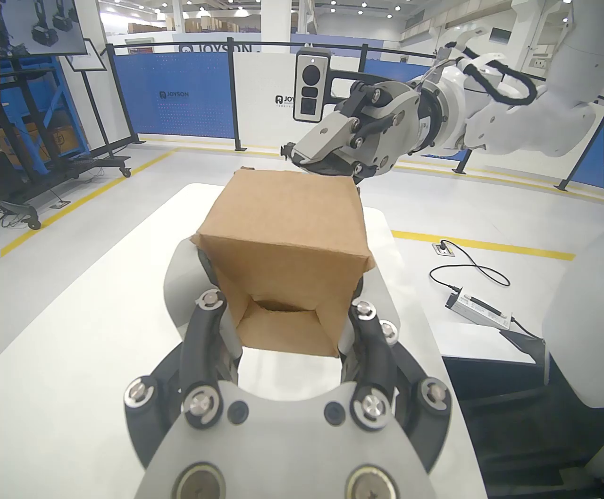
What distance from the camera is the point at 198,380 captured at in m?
0.064

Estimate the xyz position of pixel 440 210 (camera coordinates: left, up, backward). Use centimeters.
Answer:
(-139.0, 40.2, -203.0)

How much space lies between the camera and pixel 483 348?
59.7 centimetres

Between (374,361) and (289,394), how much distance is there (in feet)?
0.777

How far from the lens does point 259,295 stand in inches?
4.95

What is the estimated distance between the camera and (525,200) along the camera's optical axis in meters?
2.325

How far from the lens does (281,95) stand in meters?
2.586

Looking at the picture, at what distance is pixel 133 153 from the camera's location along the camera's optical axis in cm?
276.9

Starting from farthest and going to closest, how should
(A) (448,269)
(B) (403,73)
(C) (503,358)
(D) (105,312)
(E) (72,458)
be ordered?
(B) (403,73) → (A) (448,269) → (C) (503,358) → (D) (105,312) → (E) (72,458)

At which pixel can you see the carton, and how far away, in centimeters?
[288,213], 11.4 centimeters

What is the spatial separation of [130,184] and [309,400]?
2.632 meters

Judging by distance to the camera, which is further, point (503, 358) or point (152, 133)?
point (152, 133)

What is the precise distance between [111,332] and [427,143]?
455mm

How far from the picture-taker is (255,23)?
334.3 cm

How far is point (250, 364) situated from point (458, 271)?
5.187 ft

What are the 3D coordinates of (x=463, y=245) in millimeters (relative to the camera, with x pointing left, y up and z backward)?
(-1290, 65, -1623)

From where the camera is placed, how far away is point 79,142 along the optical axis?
2.293 m

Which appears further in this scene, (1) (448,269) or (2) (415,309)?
(1) (448,269)
